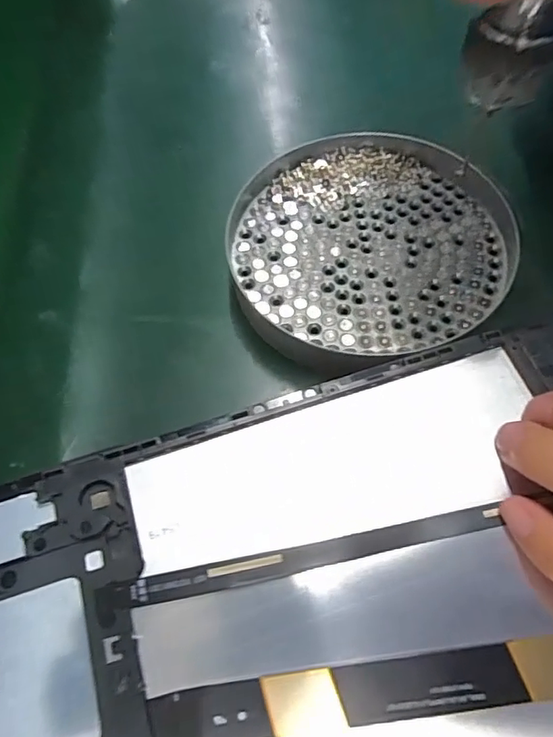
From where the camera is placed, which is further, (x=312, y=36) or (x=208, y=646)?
(x=312, y=36)

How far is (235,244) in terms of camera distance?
0.23 meters

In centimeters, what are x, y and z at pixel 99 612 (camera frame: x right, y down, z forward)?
(-4.8, 6.6, 14.7)

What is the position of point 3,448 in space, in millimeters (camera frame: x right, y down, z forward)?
(-99, 29, 195)

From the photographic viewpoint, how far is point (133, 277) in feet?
0.77

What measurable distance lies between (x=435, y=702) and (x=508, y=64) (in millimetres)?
173

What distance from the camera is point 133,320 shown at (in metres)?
0.22

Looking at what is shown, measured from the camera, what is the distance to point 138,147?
0.27 metres

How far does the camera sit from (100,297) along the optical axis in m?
0.23

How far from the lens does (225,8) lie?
32.6 cm

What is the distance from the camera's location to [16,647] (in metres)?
0.14

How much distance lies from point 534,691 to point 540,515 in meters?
0.04

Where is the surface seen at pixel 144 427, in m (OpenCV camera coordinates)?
(-0.050, 0.022, 0.202)

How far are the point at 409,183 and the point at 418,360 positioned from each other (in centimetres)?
10.0

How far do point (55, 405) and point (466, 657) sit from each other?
0.529 feet

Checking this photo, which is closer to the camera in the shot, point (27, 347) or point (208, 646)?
point (208, 646)

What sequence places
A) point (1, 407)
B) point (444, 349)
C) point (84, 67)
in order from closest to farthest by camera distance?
1. point (444, 349)
2. point (1, 407)
3. point (84, 67)

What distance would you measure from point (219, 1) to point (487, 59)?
9.47 inches

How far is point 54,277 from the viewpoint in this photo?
0.23 m

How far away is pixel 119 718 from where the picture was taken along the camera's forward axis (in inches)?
5.31

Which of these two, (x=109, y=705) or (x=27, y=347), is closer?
(x=109, y=705)

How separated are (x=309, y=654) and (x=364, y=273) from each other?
13.9 centimetres

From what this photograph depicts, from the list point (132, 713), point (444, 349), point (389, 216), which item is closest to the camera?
point (132, 713)
